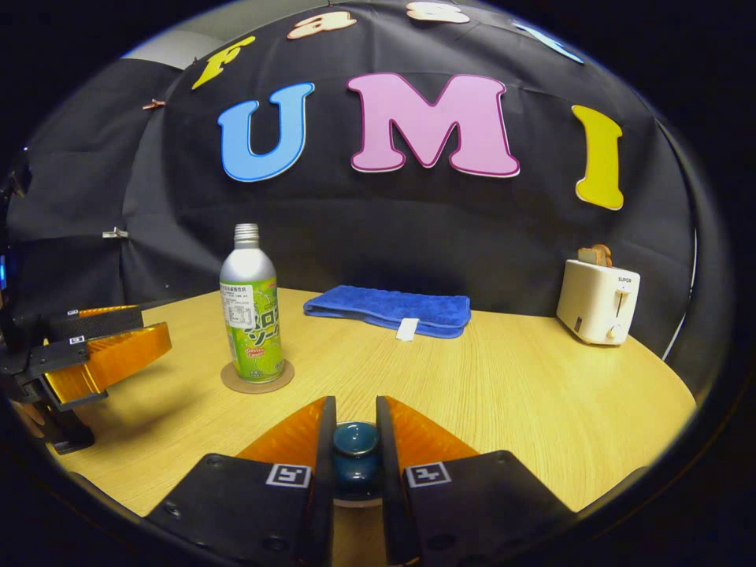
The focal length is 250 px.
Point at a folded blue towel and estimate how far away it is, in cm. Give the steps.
Location: (392, 309)
Endpoints: (304, 306), (469, 321)
Size in the image = √((469 - 304)² + (321 - 306)²) = 166 px
Physical size ≈ 38.3 cm
Depth = focal length × physical size / size in the image = 250 × 38.3 / 166 = 57.7 cm
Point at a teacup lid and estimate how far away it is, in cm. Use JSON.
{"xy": [355, 441], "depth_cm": 9.3}
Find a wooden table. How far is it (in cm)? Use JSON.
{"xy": [518, 394], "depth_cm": 24.9}
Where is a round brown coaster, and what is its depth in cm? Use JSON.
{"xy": [258, 387], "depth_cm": 26.8}
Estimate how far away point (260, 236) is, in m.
0.732
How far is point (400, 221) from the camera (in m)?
0.588
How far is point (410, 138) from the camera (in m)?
0.481
